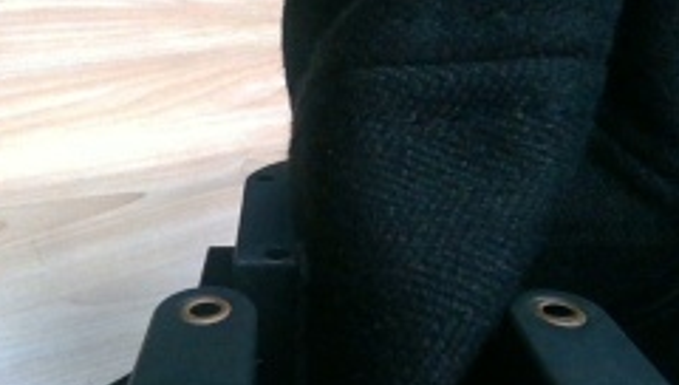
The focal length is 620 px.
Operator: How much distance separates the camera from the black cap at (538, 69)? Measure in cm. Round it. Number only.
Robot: 8
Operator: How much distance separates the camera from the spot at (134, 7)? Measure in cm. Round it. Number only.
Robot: 43
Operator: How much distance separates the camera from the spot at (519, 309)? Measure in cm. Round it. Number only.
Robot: 8
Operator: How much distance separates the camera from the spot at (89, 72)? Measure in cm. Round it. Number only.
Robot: 37
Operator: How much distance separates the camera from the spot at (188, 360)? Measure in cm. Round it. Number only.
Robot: 6
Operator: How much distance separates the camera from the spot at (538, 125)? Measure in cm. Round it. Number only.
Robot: 8
